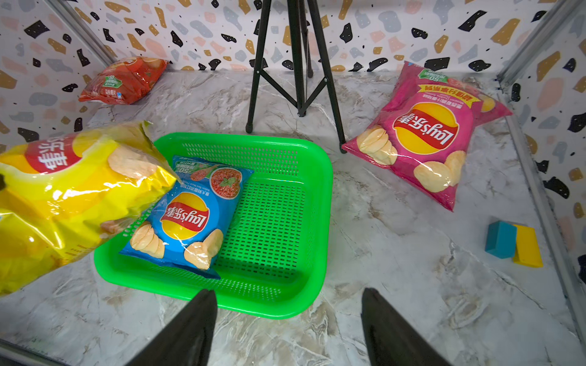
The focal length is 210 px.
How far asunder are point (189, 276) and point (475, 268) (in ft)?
1.558

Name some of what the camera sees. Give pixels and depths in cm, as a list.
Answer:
- pink bag (425, 136): 35.9 cm
- blue bag (187, 215): 35.3 cm

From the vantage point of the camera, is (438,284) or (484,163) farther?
(484,163)

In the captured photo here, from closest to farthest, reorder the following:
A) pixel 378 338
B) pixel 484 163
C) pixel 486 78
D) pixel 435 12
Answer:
pixel 378 338 < pixel 484 163 < pixel 435 12 < pixel 486 78

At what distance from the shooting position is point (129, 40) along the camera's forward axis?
648 millimetres

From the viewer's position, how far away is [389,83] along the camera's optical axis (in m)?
0.540

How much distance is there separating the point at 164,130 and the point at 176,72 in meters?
0.235

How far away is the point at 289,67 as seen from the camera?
24.78 inches

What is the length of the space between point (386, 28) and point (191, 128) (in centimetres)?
55.0

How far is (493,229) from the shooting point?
34.7 cm

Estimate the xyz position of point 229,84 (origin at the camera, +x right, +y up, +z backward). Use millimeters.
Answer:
(-175, 275, -616)

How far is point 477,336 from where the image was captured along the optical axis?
0.302 m

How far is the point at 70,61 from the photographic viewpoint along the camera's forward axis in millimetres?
618

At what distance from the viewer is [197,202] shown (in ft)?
1.203

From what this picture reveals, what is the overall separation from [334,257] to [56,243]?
1.186 feet

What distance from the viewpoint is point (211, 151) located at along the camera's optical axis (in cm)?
42.6

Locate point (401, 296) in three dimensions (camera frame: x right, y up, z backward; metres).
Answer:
(0.186, -0.174, -0.336)

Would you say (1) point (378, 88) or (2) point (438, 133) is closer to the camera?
(2) point (438, 133)
